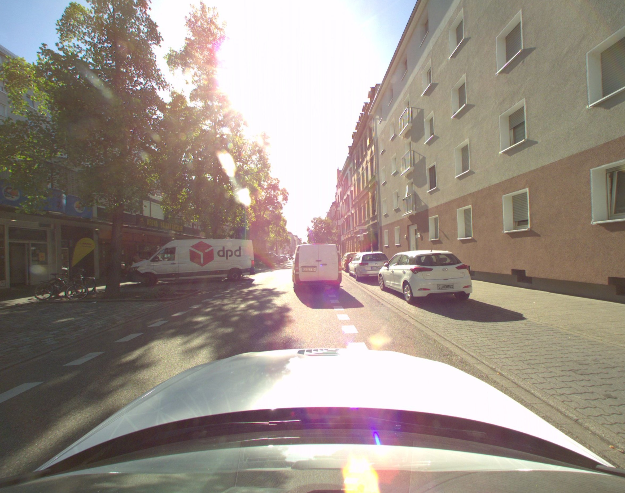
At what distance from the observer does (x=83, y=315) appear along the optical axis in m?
7.21

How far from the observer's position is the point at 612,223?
5859 mm

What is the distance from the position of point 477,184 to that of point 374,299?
22.4 ft

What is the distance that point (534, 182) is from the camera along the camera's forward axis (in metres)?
7.88

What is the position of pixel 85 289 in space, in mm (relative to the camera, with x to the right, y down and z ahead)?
(-8611, 1623, 9830)

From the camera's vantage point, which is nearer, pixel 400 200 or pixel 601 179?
pixel 601 179

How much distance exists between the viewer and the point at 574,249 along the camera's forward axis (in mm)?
6729

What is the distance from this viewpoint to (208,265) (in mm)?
14916

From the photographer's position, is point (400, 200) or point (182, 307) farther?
point (400, 200)

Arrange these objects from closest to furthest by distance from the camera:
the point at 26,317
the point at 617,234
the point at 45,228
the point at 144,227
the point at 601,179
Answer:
the point at 617,234
the point at 601,179
the point at 26,317
the point at 45,228
the point at 144,227

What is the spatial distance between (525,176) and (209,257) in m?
14.8

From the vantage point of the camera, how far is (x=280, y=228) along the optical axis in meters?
51.5

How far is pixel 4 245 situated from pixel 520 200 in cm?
2508

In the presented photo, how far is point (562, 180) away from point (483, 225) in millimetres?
3368

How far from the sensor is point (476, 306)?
643 centimetres

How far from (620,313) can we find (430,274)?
3537 millimetres

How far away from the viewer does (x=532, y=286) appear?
8.23m

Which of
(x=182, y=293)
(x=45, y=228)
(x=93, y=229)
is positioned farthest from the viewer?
(x=93, y=229)

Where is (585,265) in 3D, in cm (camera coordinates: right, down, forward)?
(694, 49, 646)

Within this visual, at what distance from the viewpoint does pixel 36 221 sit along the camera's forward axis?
13069mm

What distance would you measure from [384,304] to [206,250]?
442 inches

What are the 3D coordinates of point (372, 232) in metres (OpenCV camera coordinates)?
(6.57, -1.54, 28.28)

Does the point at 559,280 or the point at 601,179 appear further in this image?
the point at 559,280
